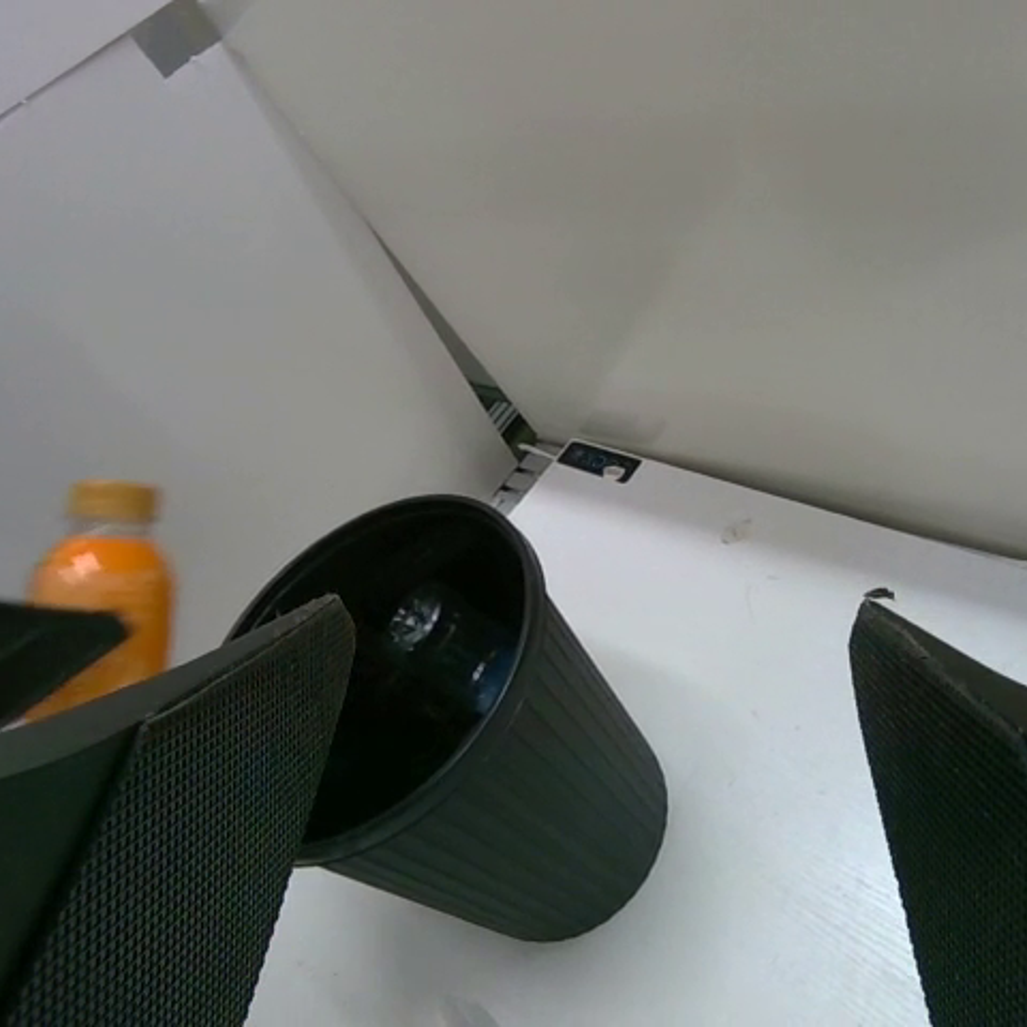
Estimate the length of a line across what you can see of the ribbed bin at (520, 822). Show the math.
Actual span ~ 32.3 cm
Edge pixels: (319, 543), (555, 938)
Apparent span = sqrt((555 - 319)**2 + (938 - 543)**2) = 460 px
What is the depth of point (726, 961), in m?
0.561
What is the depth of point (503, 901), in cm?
52.3
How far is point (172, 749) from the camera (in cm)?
9.4
